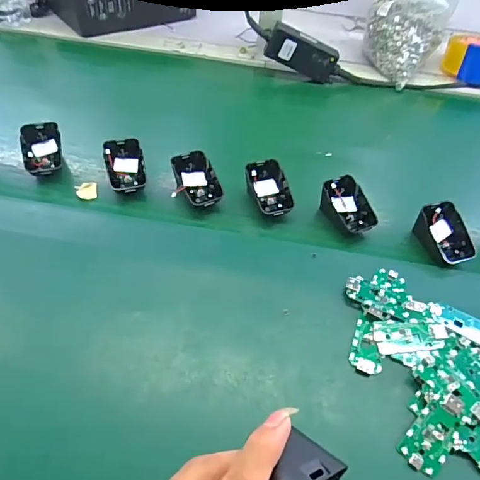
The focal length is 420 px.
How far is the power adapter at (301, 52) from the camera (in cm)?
67.3
